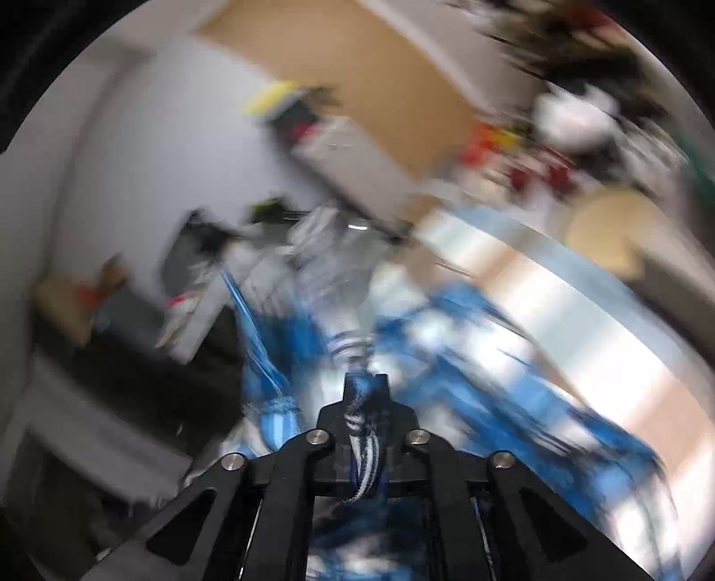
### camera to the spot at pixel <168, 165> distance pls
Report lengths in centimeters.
127.4 cm.

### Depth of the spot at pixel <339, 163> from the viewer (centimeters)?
113.3 cm.

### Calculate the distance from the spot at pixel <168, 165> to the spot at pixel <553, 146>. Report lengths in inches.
80.9 in.

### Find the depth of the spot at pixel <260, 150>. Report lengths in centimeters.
140.1 cm.

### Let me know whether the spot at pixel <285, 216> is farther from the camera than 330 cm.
No.

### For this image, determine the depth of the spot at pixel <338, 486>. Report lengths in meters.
0.068 m.

